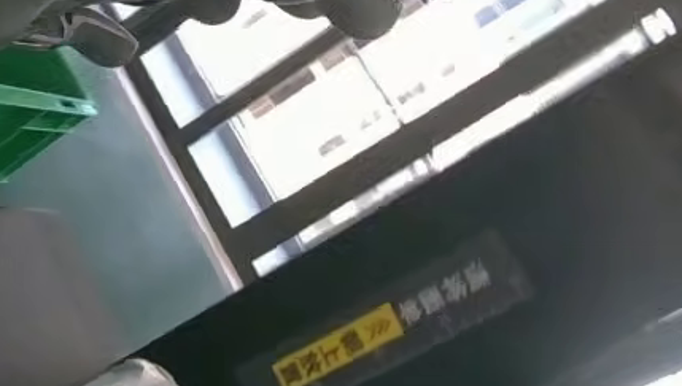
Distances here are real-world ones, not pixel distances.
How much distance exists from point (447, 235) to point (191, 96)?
3.08m

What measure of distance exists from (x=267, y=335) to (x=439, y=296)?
10.2cm

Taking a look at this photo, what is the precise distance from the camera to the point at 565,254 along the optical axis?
37.4cm

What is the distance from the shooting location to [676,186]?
1.205 feet

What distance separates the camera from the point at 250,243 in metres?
3.24

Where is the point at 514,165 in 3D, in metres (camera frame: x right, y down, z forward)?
(0.088, -0.014, 0.381)

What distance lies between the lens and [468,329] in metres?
0.38

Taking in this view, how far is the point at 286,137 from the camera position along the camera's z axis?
10.618 ft

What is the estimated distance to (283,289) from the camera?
40.5cm

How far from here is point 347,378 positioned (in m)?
0.40

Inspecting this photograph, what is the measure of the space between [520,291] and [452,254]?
3.8 centimetres

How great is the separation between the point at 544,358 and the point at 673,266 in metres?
0.08

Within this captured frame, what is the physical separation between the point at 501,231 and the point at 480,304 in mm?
40

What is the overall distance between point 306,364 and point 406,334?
6.1 cm

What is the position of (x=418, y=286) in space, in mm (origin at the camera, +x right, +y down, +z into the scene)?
(40, 51, 389)

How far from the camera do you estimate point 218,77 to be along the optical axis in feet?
10.88

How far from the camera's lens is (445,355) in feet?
1.26

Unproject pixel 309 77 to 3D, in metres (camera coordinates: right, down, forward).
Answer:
(-0.161, -0.543, 3.228)
